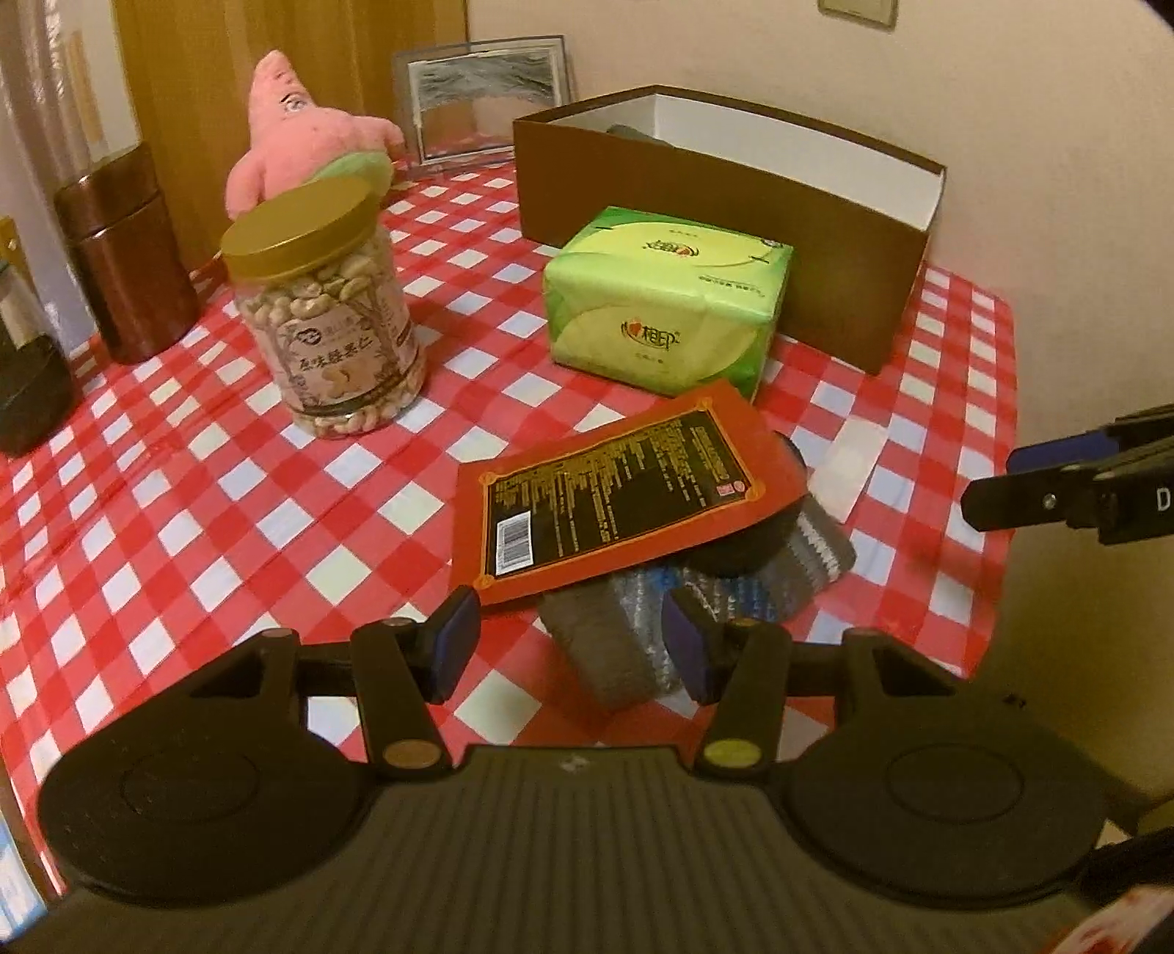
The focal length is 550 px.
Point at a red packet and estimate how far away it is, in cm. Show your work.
Pixel: (670, 478)
Edge pixels: (453, 546), (778, 440)
Apparent size = √((778 − 453)² + (546 − 440)²) = 342 px
Physical size ≈ 16.3 cm
Depth = focal length × physical size / apparent size = 550 × 16.3 / 342 = 26.2 cm
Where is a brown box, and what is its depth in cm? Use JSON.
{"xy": [829, 203], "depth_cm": 28.8}
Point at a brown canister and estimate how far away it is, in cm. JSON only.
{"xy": [124, 303], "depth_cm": 35.2}
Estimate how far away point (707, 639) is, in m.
0.103
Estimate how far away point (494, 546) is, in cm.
25.5
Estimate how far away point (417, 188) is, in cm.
59.2
